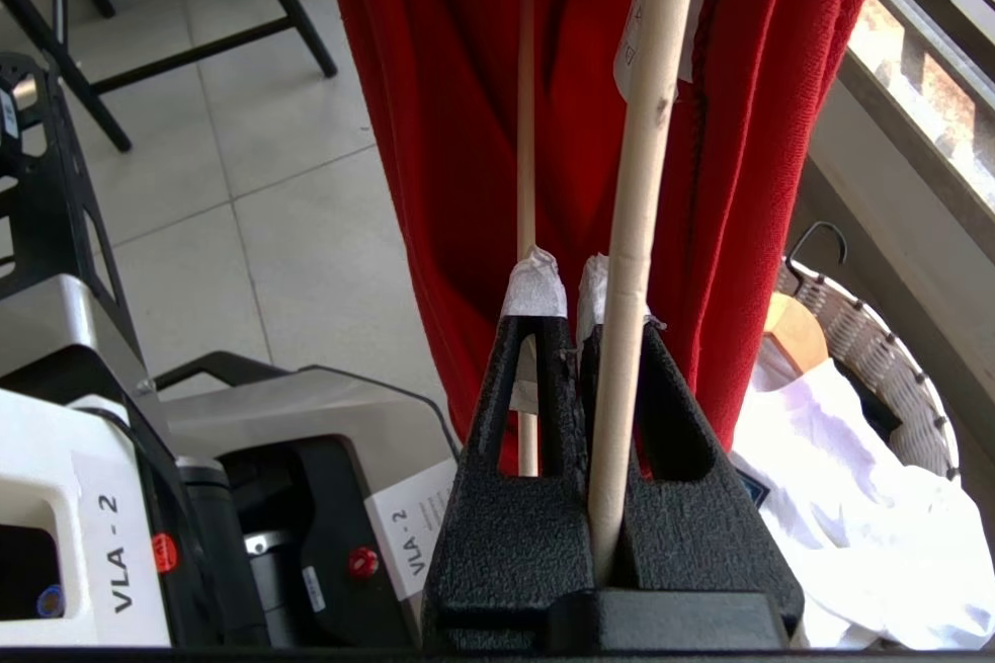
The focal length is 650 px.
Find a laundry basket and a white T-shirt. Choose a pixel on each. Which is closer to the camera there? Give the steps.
Laundry basket: at (868, 350), depth ≈ 58.6 cm
White T-shirt: at (873, 524), depth ≈ 48.3 cm
Depths: 48.3 < 58.6
Closer to the camera: white T-shirt
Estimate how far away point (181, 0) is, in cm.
136.6
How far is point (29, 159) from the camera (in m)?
0.455
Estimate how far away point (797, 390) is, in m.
0.554
